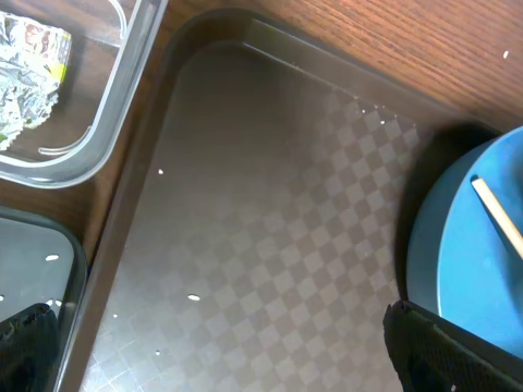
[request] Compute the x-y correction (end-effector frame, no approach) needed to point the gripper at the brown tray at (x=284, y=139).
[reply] right by 4.4 centimeters and up by 0.5 centimeters
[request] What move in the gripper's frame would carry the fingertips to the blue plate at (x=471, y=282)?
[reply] right by 19.3 centimeters, down by 10.4 centimeters and forward by 14.0 centimeters
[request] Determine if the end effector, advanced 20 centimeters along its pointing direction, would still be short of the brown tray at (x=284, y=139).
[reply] no
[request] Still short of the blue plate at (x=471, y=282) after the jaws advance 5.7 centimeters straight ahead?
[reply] yes
